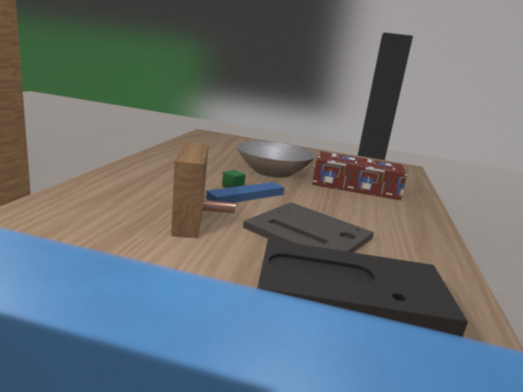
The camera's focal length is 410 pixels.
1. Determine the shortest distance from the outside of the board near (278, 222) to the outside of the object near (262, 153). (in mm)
135mm
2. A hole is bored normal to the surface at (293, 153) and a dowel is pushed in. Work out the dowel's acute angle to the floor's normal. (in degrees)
51°
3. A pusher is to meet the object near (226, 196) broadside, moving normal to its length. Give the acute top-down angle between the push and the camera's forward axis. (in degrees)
38°
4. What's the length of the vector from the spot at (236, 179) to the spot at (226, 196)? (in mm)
73mm
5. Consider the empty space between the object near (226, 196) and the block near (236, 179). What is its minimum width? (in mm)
14mm
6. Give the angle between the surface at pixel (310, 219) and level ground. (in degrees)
0°
